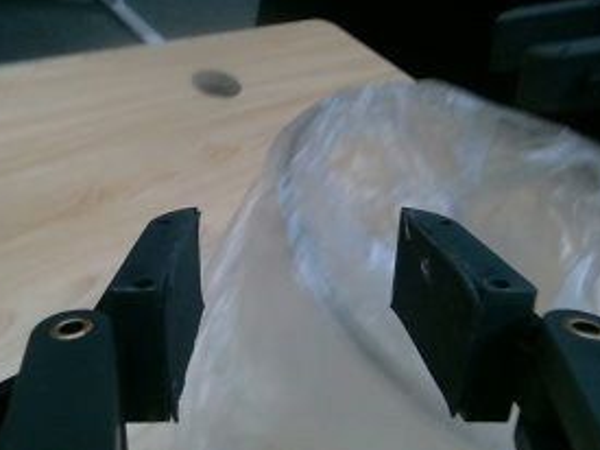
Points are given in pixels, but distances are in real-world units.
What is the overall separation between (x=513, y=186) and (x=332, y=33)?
48.3cm

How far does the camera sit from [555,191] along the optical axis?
0.680 feet

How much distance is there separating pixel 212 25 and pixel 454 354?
7.036ft

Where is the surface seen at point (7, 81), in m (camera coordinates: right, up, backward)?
(-0.246, 0.120, -0.373)

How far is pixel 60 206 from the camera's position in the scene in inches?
12.04

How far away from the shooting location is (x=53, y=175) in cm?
32.1

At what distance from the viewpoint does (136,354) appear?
0.236 ft

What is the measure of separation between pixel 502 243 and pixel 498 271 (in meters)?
0.130

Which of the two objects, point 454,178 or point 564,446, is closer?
point 564,446

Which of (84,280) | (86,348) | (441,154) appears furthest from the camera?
(84,280)

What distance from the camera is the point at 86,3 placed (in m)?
1.808

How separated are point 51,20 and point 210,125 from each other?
1.630 m

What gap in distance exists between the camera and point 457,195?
0.204 meters

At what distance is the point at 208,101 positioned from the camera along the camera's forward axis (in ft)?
1.443

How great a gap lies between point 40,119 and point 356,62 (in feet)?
1.243

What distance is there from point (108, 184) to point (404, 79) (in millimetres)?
398

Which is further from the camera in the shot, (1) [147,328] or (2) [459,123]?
(2) [459,123]

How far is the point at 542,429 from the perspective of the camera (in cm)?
7.2

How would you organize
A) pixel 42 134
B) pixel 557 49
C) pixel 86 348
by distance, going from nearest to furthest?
pixel 86 348 < pixel 557 49 < pixel 42 134

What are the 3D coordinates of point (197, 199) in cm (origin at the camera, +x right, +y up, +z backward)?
(-7.7, 1.9, -34.9)

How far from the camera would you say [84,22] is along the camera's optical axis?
1.706 metres

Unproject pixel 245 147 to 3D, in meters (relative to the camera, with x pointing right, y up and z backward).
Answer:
(-0.048, 0.067, -0.409)

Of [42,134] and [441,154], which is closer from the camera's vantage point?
[441,154]
